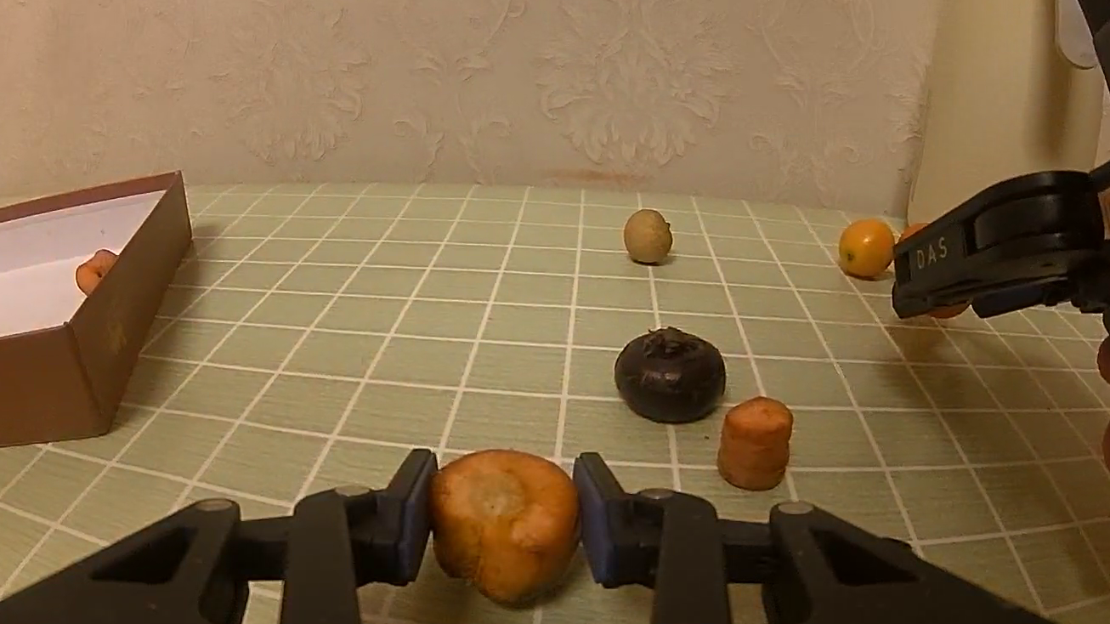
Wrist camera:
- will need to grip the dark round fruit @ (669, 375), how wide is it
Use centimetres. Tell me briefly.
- To fit around the dark round fruit @ (669, 375), the fingers should spread 3.9 centimetres.
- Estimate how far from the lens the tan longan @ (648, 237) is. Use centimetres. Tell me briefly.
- From where the picture was taken, the tan longan @ (648, 237) is about 31.6 centimetres away.
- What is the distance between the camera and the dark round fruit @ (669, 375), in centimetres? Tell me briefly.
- The depth of the dark round fruit @ (669, 375) is 20.5 centimetres.
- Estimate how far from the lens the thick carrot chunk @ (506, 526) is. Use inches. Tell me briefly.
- The thick carrot chunk @ (506, 526) is at a depth of 4.9 inches.
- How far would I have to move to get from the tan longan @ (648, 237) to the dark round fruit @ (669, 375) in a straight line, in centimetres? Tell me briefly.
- The straight-line distance between the tan longan @ (648, 237) and the dark round fruit @ (669, 375) is 12.7 centimetres.
